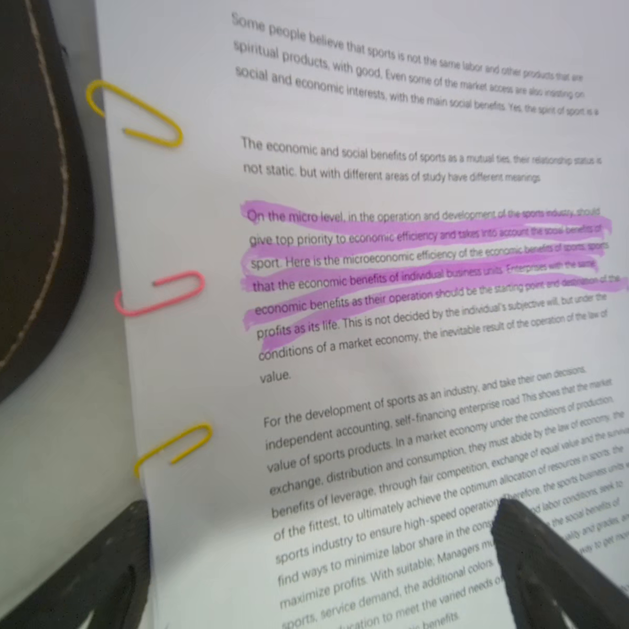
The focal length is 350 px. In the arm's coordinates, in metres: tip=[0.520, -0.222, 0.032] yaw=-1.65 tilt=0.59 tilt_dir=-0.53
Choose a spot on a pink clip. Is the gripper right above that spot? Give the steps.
Pink clip: pixel (118, 297)
Where the gripper would land: (306, 497)
Offset right in the image ≈ -0.052 m
Offset up in the image ≈ 0.055 m
Image right, in the arm's axes = (cos(yaw), sin(yaw)) = (cos(-1.65), sin(-1.65)) = (-0.079, -0.997)
Image up, in the arm's axes = (-sin(yaw), cos(yaw)) = (0.997, -0.079)
Move = offset right × image right + offset up × image up = -0.052 × (-0.079, -0.997) + 0.055 × (0.997, -0.079) = (0.059, 0.047) m
New position = tip + move = (0.520, -0.222) + (0.059, 0.047) = (0.579, -0.175) m
Length of the move = √(0.059² + 0.047²) = 0.075 m
Lined up (within 0.02 m)? 0.075 ≥ 0.02, so no
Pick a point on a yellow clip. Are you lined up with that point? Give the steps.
Yellow clip: pixel (97, 84)
Where the gripper would land: (306, 497)
Offset right in the image ≈ -0.058 m
Offset up in the image ≈ 0.107 m
Image right, in the arm's axes = (cos(yaw), sin(yaw)) = (cos(-1.65), sin(-1.65)) = (-0.079, -0.997)
Image up, in the arm's axes = (-sin(yaw), cos(yaw)) = (0.997, -0.079)
Move = offset right × image right + offset up × image up = -0.058 × (-0.079, -0.997) + 0.107 × (0.997, -0.079) = (0.111, 0.049) m
New position = tip + move = (0.520, -0.222) + (0.111, 0.049) = (0.631, -0.173) m
Length of the move = √(0.111² + 0.049²) = 0.121 m
Lined up (within 0.02 m)? 0.121 ≥ 0.02, so no
